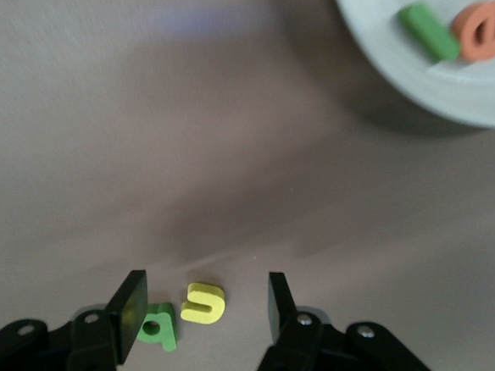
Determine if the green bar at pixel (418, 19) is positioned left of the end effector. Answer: no
